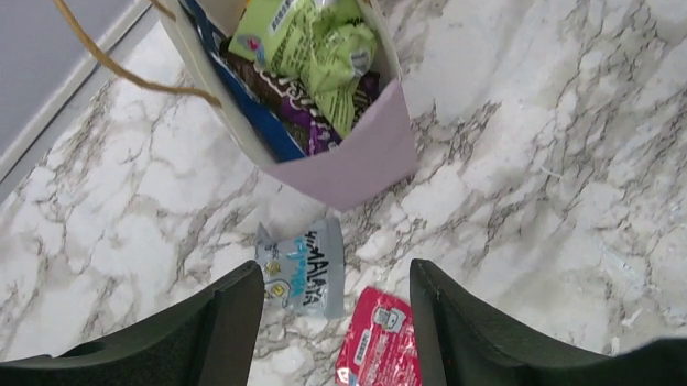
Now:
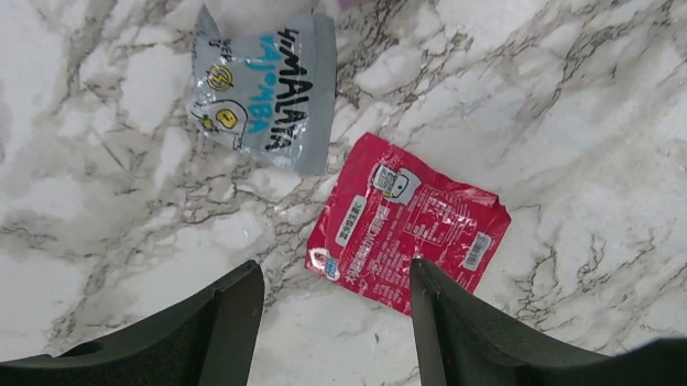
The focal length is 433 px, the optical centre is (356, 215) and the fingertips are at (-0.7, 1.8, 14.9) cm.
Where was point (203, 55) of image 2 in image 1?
[262, 256]
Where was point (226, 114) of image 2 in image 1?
[277, 287]
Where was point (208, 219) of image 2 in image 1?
[268, 354]
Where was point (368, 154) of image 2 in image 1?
[369, 301]
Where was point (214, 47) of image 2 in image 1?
[268, 251]
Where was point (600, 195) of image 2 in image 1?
[529, 313]
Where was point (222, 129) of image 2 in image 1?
[275, 296]
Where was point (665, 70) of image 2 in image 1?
[552, 227]
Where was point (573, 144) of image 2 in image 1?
[503, 280]
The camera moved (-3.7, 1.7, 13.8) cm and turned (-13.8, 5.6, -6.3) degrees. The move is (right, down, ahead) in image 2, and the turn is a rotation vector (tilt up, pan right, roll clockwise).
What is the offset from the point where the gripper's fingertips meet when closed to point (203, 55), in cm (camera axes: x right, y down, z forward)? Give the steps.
Match in image 1: (262, 256)
Lens distortion: small
Without the rotation = (262, 256) rotated by (13.8, -5.6, 6.3) degrees = (217, 138)
Shift in y = 138 - 55 = 83 px
Pixels from centre = 138 - 215 = -77 px
Depth = (focal length · move down - pixels from centre · move ahead) / shift = (433 · 1.7 - (-77) · 13.8) / 83 = (736.1 - (-1062.6)) / 83 = 1798.7 / 83 = 21.7 cm
Right of the camera ≈ -7.8 cm
Down from the camera ≈ -8.1 cm
Offset = (right, down, depth) - fingertips = (-7.8, -8.1, 21.7) - (-0.7, 1.8, 14.9) = (-7.1, -9.9, 6.8) cm
Between the fingers? no
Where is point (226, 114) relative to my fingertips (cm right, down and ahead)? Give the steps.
Match in image 1: (277, 287)
Lens distortion: small
Without the rotation = (277, 287) rotated by (13.8, -5.6, 6.3) degrees = (231, 171)
Shift in y = 171 - 114 = 57 px
Pixels from centre = 171 - 215 = -44 px
Depth = (focal length · move down - pixels from centre · move ahead) / shift = (433 · 1.7 - (-44) · 13.8) / 57 = (736.1 - (-607.2)) / 57 = 1343.3 / 57 = 23.6 cm
Right of the camera = (x - centre x) · depth / focal length = (226 - 356) · 23.6 / 433 = -7.1 cm
Down from the camera = (y - centre y) · depth / focal length = (114 - 215) · 23.6 / 433 = -5.5 cm
Offset = (right, down, depth) - fingertips = (-7.1, -5.5, 23.6) - (-0.7, 1.8, 14.9) = (-6.4, -7.3, 8.7) cm
Between the fingers? no
